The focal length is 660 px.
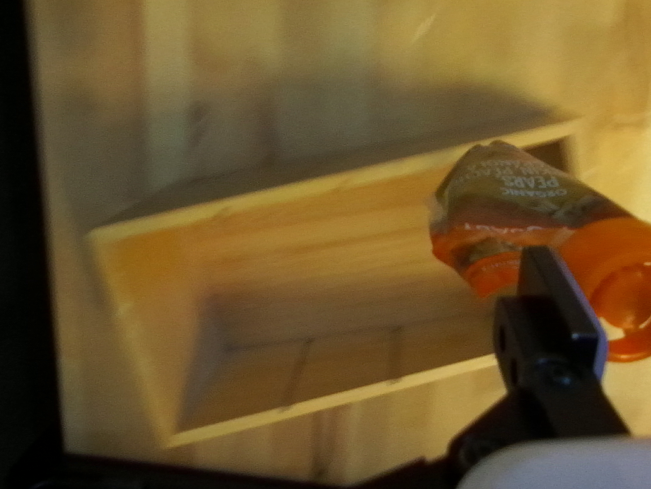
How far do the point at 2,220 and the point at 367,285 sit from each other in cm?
40.6

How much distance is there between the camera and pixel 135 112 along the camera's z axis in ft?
1.410

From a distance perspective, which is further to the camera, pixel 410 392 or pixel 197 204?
pixel 410 392

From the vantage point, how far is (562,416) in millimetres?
102

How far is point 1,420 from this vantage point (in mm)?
667

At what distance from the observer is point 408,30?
0.393m

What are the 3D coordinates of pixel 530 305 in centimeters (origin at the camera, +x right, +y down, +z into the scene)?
(4.4, 1.3, 14.0)

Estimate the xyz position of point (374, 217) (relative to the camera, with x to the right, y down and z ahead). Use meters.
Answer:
(0.031, -0.017, 0.420)

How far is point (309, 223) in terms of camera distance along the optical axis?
16.79 inches

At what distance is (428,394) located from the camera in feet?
1.511

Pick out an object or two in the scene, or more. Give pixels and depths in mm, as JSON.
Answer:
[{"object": "baby food pouch", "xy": [521, 202], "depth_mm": 191}, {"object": "box", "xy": [283, 272], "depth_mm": 439}]

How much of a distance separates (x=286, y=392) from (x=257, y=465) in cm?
14.1

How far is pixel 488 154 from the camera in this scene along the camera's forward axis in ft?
0.714

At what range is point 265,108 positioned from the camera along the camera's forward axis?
0.418 m

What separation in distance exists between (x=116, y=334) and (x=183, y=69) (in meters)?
0.194

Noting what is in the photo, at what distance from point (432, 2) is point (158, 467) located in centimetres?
38.2

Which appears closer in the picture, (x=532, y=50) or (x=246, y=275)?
(x=532, y=50)

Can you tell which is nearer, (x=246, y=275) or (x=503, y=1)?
(x=503, y=1)
